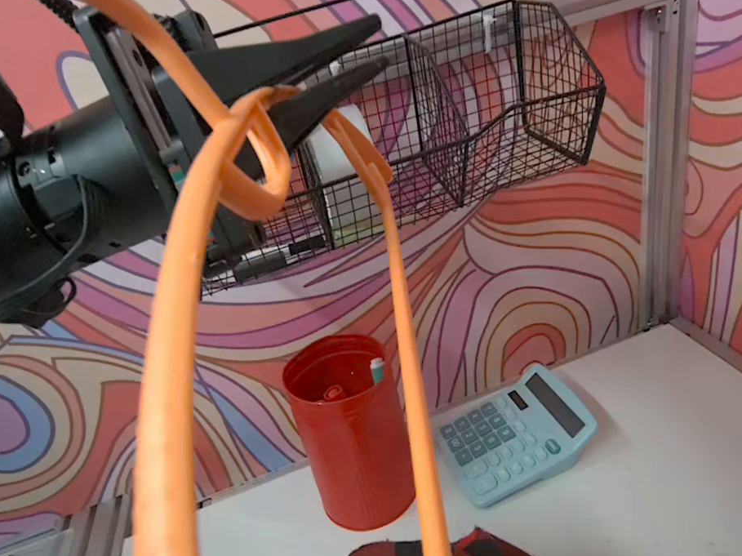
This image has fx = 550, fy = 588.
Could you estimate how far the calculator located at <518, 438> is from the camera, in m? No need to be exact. 0.58
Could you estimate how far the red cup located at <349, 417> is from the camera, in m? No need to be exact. 0.48
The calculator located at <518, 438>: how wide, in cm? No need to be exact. 15
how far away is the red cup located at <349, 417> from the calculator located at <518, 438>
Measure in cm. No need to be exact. 20
